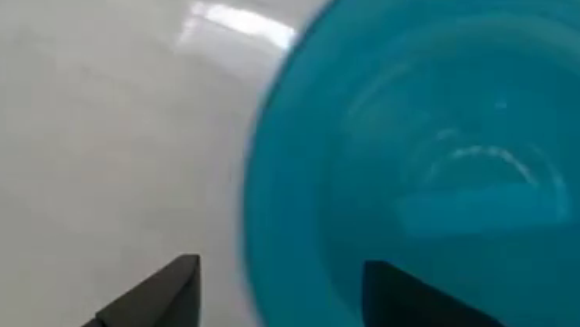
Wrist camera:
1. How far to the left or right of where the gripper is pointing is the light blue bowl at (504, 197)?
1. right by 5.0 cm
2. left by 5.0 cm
1. right by 5.0 cm
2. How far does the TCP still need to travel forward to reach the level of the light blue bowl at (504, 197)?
0.9 cm
